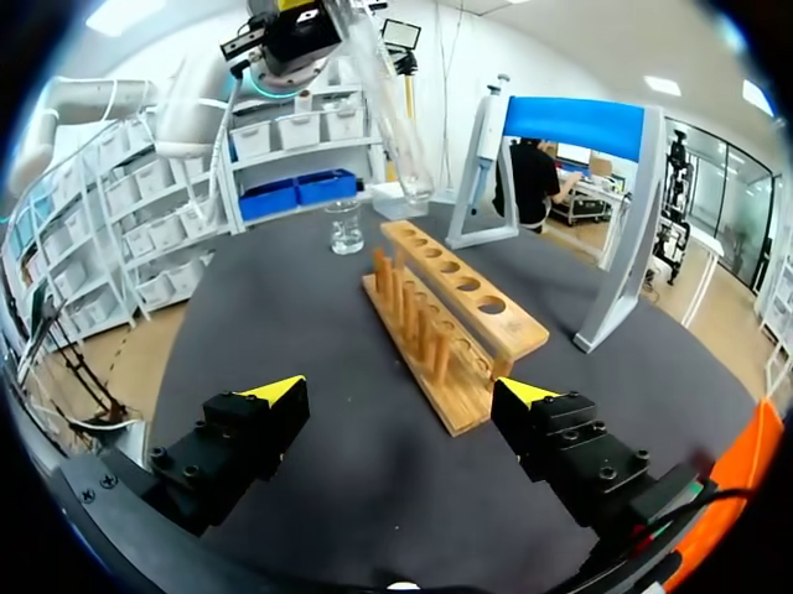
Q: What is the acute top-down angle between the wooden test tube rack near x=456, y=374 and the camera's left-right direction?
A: around 68 deg
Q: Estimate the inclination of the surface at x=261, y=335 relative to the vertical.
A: around 90 deg
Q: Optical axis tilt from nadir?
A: around 54 deg
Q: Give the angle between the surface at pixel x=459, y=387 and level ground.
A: around 1 deg
